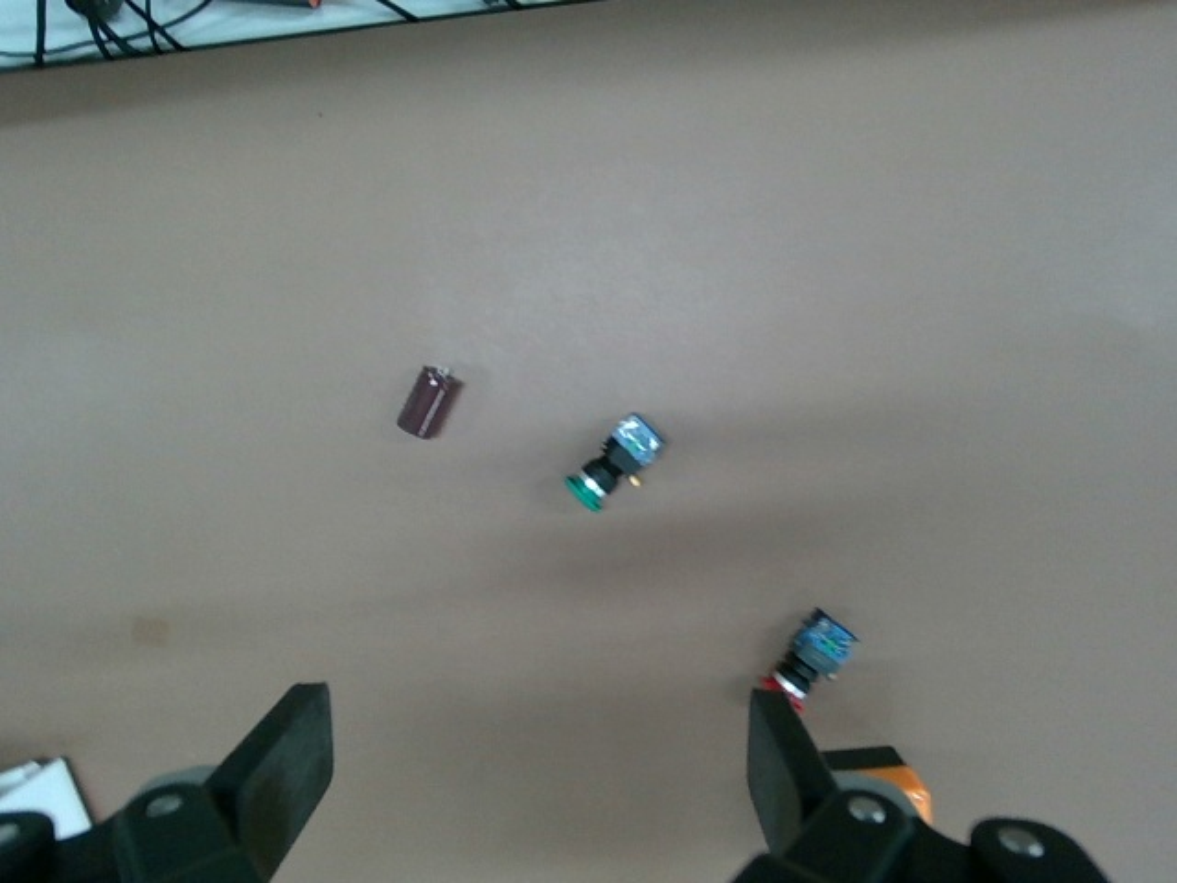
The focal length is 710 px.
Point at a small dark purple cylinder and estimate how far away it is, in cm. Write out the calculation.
Pixel: (434, 390)
Opposite edges: (413, 435), (445, 371)
Size in the image = sqrt((445 - 413)^2 + (435 - 371)^2) = 72 px
True size ≈ 5.6 cm
Depth = focal length * true size / size in the image = 710 * 5.6 / 72 = 55.2 cm
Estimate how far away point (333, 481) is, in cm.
58.0
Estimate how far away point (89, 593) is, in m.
0.600
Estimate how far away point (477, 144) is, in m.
0.543
